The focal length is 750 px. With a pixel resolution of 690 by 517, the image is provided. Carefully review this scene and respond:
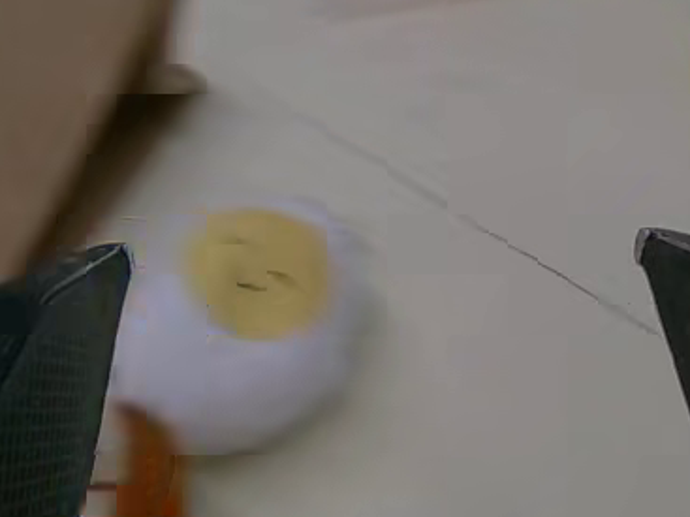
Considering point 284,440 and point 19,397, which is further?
point 284,440

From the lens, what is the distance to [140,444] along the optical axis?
7.27 inches

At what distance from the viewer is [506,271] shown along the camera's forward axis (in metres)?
0.292

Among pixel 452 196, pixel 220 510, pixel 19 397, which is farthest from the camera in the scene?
pixel 452 196

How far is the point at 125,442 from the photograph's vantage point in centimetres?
18.6

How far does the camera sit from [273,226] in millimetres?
224

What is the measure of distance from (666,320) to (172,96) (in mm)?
270

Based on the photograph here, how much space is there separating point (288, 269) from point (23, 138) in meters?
0.111

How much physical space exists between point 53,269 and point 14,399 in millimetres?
21

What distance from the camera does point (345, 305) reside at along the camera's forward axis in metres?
0.226

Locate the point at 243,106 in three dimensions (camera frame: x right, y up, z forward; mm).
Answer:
(-46, 69, 333)

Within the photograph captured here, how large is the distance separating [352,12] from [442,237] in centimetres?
17.8

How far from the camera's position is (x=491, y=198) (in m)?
0.322

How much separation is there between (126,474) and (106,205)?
0.123 metres

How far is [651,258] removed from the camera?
0.334 ft

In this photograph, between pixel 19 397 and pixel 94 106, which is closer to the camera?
pixel 19 397

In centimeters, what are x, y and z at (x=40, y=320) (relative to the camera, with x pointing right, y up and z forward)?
(-3.0, -0.6, 7.2)

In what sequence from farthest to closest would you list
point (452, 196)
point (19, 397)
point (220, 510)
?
point (452, 196), point (220, 510), point (19, 397)

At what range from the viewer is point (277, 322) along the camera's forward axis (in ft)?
0.668

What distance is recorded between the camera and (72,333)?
8.0 cm

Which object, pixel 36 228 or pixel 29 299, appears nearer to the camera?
pixel 29 299

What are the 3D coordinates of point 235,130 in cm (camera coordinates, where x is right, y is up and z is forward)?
(-4.8, 5.6, 32.0)
